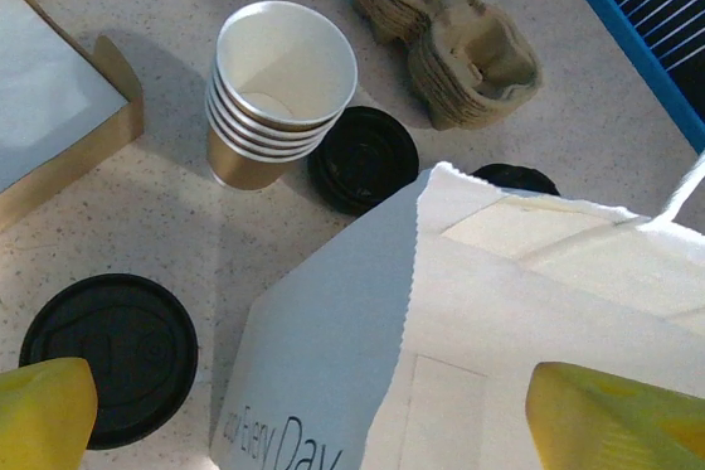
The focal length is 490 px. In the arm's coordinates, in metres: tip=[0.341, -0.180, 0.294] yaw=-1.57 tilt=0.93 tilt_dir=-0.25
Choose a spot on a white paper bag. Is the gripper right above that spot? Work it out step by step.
White paper bag: at (390, 353)
Going straight down, the gripper lands at: (184, 410)
Error right in the image ≈ 0.027 m
Error up in the image ≈ 0.010 m
Image right, in the arm's axes = (cos(yaw), sin(yaw)) = (cos(-1.57), sin(-1.57)) = (0.001, -1.000)
Image up, in the arm's axes = (-sin(yaw), cos(yaw)) = (1.000, 0.001)
Move = error right × image right + error up × image up = 0.027 × (0.001, -1.000) + 0.010 × (1.000, 0.001) = (0.010, -0.027) m
Goal = tip + move = (0.341, -0.180) + (0.010, -0.027) = (0.351, -0.207) m
Distance to move = √(0.010² + (-0.027)²) = 0.029 m
Lined up (within 0.02 m)? 0.029 ≥ 0.02, so no
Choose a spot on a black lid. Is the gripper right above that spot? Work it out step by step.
Black lid: at (121, 321)
Going straight down, the gripper lands at: (184, 410)
Error right in the image ≈ -0.045 m
Error up in the image ≈ 0.040 m
Image right, in the arm's axes = (cos(yaw), sin(yaw)) = (cos(-1.57), sin(-1.57)) = (0.001, -1.000)
Image up, in the arm's axes = (-sin(yaw), cos(yaw)) = (1.000, 0.001)
Move = error right × image right + error up × image up = -0.045 × (0.001, -1.000) + 0.040 × (1.000, 0.001) = (0.040, 0.045) m
Goal = tip + move = (0.341, -0.180) + (0.040, 0.045) = (0.381, -0.135) m
Distance to move = √(0.040² + 0.045²) = 0.060 m
Lined up (within 0.02 m)? 0.060 ≥ 0.02, so no
